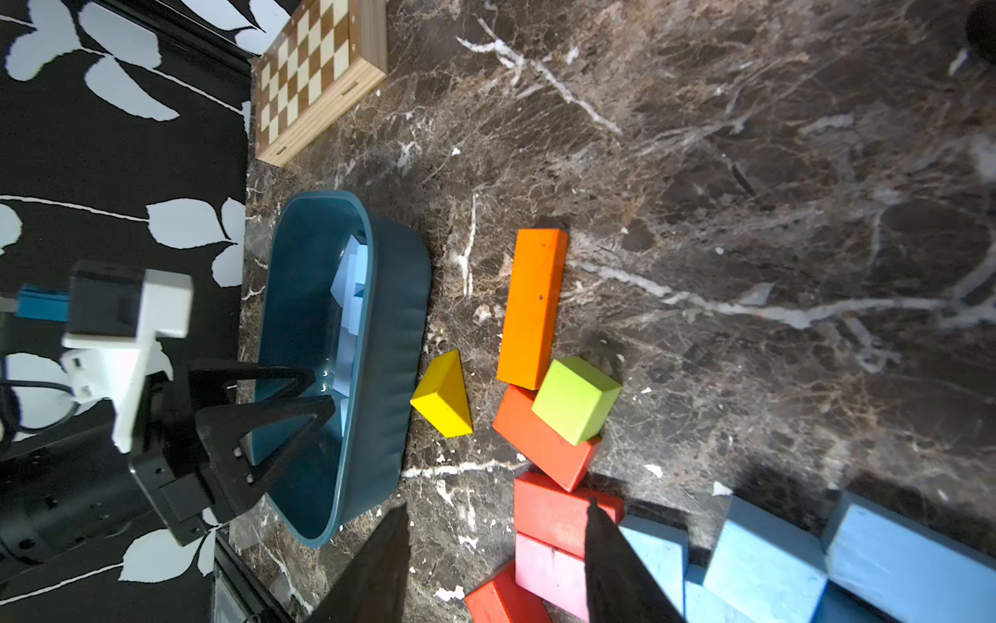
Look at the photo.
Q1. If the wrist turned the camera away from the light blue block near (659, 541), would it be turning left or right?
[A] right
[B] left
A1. B

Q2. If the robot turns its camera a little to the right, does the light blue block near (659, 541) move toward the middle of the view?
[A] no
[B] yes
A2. B

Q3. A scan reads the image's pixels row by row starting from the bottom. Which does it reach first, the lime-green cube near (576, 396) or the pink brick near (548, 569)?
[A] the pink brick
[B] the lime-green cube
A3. A

